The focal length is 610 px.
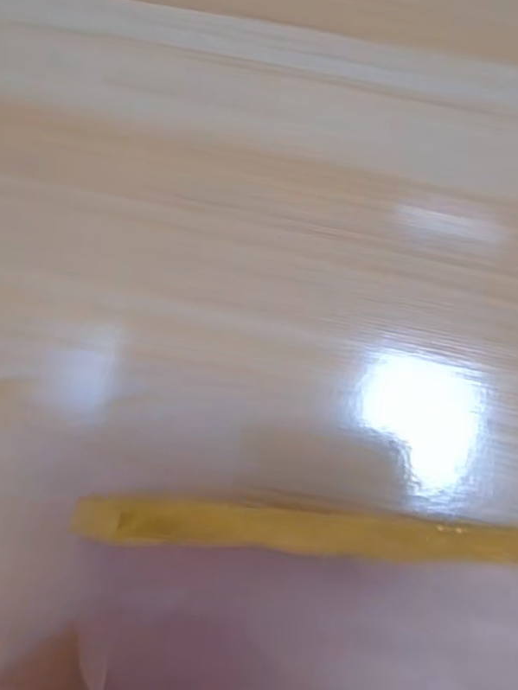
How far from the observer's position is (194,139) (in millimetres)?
208

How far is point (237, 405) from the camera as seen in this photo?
0.201m

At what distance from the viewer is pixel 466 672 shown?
16.9cm

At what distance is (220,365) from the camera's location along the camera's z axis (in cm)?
20.3

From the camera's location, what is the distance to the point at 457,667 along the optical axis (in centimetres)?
16.9

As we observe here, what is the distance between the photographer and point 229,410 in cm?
20.0

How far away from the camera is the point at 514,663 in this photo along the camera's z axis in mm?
167
